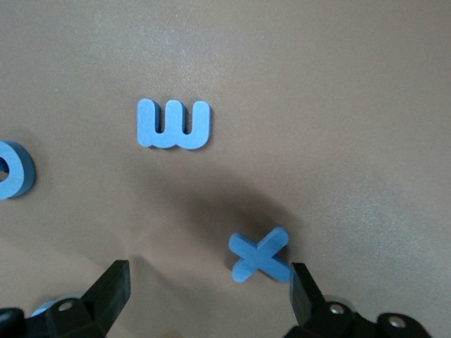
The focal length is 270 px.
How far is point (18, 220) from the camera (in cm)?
15.5
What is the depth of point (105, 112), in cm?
14.5
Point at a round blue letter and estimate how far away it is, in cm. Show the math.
Location: (10, 170)
Endpoints: (17, 143), (17, 196)
Size in pixels = 196 - 143 = 53 px
True size ≈ 2.9 cm
Distance from the camera = focal length · true size / size in pixels = 270 · 2.9 / 53 = 14.8 cm
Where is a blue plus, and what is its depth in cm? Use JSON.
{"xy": [261, 255], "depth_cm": 14.6}
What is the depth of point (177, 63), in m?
0.14
